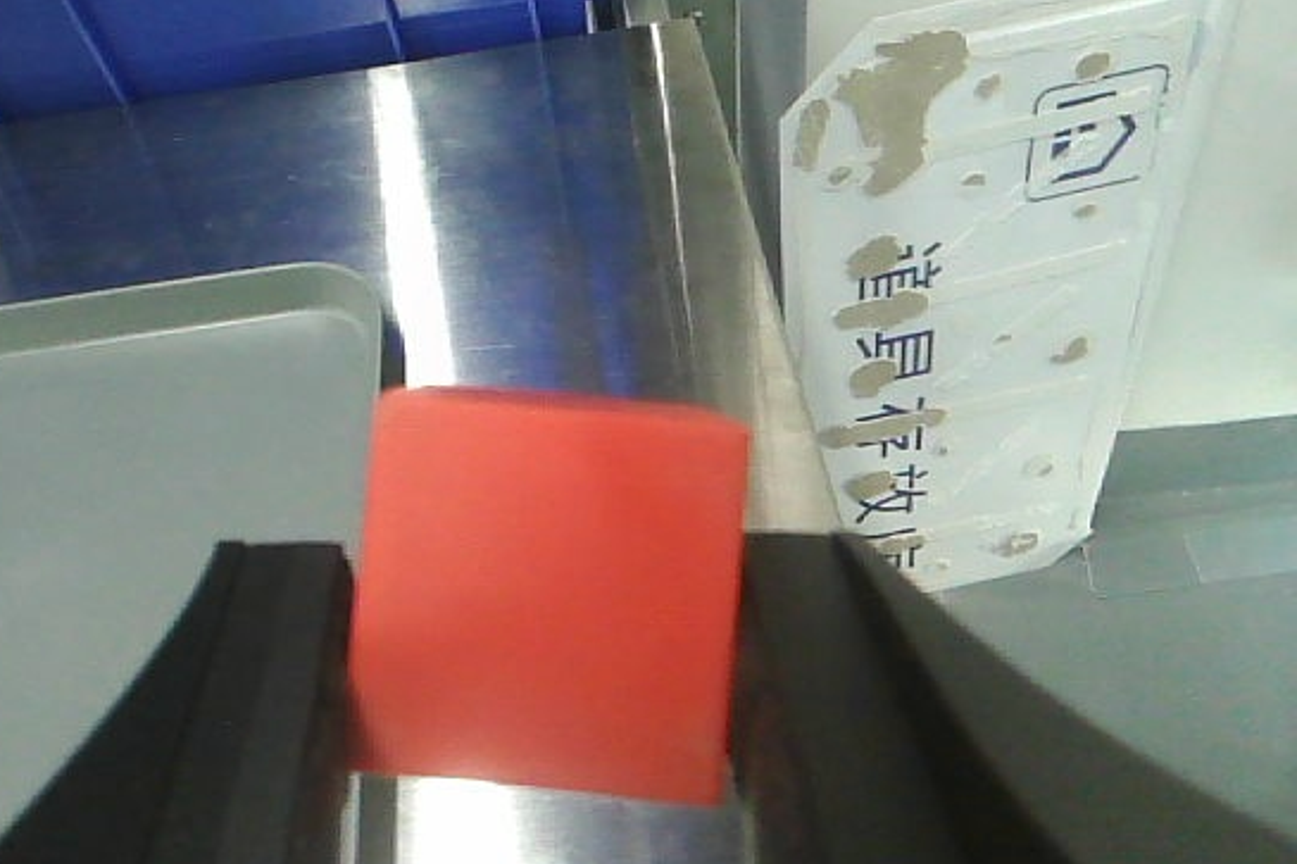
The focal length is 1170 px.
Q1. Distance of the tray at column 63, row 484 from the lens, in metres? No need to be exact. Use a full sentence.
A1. The depth of the tray at column 63, row 484 is 0.38 m.

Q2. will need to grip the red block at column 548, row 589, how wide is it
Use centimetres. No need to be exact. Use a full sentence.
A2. A gripper closing on the red block at column 548, row 589 needs an opening of about 3 cm.

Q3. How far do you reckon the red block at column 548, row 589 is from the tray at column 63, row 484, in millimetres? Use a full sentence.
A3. The 3D distance between the red block at column 548, row 589 and the tray at column 63, row 484 comes to 325 mm.

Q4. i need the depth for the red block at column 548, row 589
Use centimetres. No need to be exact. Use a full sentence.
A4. The red block at column 548, row 589 is at a depth of 10 cm.

